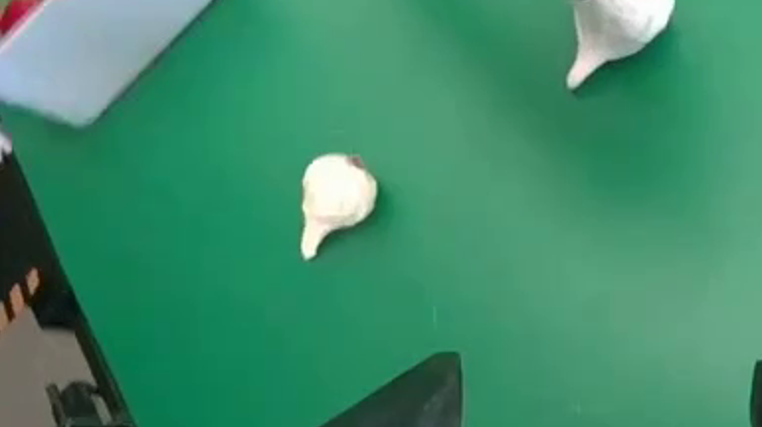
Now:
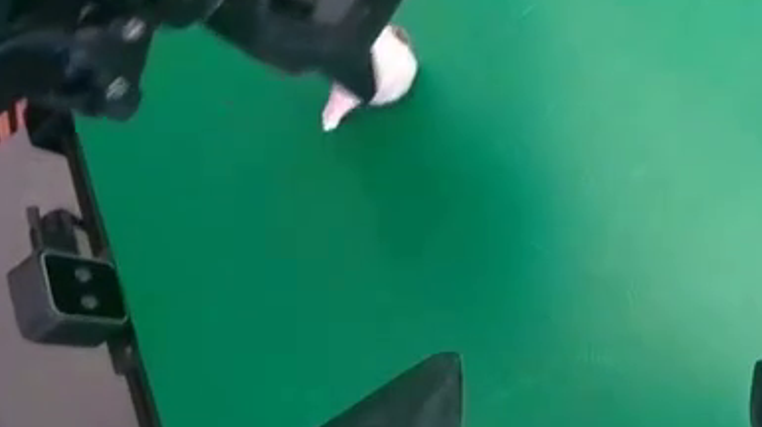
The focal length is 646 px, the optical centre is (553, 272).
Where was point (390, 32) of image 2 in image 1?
[347, 161]
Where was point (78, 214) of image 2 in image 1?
[93, 383]
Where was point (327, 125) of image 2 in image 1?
[307, 254]
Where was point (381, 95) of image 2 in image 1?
[352, 217]
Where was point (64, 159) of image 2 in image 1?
[72, 334]
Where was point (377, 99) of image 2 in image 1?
[347, 222]
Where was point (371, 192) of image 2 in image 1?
[356, 305]
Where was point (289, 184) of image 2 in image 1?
[282, 313]
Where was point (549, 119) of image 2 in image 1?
[501, 206]
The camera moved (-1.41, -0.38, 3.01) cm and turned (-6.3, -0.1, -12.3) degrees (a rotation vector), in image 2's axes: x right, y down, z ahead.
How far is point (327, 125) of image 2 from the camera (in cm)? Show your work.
Match in image 1: (307, 254)
Lens distortion: small
Corrected for the turn = (307, 254) rotated by (6.3, 0.1, 12.3) degrees = (322, 130)
Parallax in x = 322 - 327 = -5 px, too small to triangulate
Depth by eye ≈ 36.3 cm
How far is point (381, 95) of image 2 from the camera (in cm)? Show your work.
Match in image 1: (352, 217)
Lens distortion: small
Corrected for the turn = (352, 217) rotated by (6.3, 0.1, 12.3) degrees = (374, 102)
Parallax in x = 374 - 381 = -7 px, too small to triangulate
Depth by eye ≈ 34.5 cm
